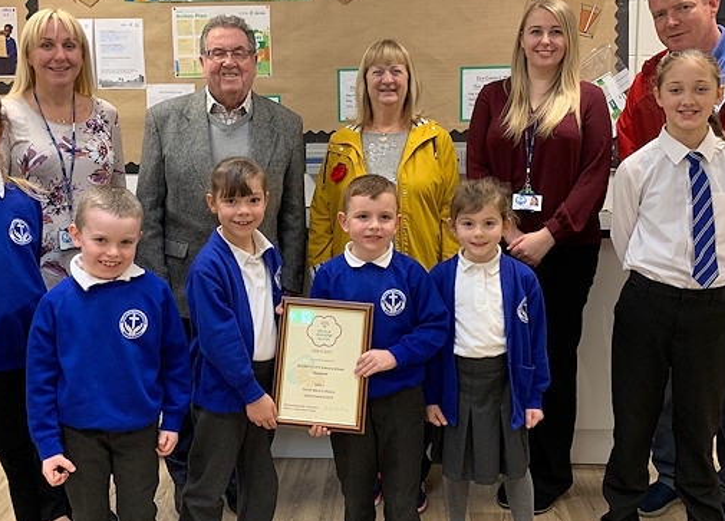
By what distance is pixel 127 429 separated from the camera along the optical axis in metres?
1.93

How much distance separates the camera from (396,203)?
7.07 ft

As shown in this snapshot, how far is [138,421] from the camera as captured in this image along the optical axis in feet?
6.34

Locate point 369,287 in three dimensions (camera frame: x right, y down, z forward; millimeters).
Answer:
(19, 72, 2136)

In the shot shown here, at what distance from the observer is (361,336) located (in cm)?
210

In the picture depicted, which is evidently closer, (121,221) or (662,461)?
(121,221)

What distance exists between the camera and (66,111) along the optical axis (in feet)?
7.90

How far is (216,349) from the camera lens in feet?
6.63

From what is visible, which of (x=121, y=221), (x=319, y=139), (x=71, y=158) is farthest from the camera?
(x=319, y=139)

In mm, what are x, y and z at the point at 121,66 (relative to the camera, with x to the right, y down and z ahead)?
(-1024, -822, 3440)

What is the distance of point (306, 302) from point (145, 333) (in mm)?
419

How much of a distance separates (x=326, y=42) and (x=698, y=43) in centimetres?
155

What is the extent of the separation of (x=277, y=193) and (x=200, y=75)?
1.15 metres

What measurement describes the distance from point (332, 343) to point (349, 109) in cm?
159

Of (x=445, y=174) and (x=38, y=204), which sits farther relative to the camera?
(x=445, y=174)

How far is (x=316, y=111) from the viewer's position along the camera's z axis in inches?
136

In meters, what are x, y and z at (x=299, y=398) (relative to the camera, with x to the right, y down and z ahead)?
(-0.17, 0.36, 2.12)

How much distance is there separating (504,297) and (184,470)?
122 centimetres

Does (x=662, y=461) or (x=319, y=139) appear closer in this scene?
(x=662, y=461)

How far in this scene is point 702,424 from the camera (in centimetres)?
214

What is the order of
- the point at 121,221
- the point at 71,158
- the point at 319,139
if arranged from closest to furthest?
1. the point at 121,221
2. the point at 71,158
3. the point at 319,139

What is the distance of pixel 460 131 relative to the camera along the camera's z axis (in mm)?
3477

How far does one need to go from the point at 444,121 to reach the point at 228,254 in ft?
5.44
